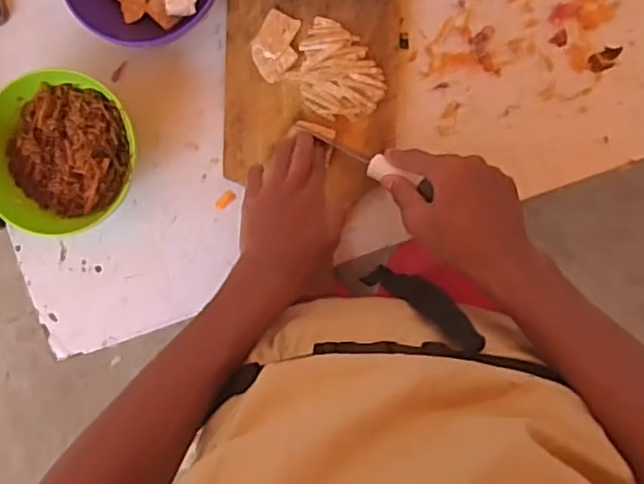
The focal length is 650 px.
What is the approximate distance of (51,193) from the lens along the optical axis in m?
0.59

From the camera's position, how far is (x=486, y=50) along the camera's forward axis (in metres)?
0.64

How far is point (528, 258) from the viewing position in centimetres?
49.2

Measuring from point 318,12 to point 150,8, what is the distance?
163 millimetres

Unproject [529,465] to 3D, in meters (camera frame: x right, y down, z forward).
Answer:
(0.099, 0.111, 0.348)

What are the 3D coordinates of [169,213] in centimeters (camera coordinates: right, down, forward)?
(-15.8, -2.9, 64.1)

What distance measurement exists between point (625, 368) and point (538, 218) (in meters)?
0.99

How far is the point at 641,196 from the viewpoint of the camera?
1.42m

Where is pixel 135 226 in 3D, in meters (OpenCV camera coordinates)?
(-0.194, -0.017, 0.642)

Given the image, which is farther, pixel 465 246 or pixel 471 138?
pixel 471 138

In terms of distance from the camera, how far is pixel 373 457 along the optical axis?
329mm

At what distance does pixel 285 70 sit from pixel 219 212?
0.15 meters

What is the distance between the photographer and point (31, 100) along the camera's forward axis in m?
0.58

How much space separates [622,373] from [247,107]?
0.38m

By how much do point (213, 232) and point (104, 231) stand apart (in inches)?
4.48

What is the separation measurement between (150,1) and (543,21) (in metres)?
0.37

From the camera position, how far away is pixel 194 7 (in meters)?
0.58

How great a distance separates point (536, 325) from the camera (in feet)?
1.51

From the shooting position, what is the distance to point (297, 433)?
1.130 feet
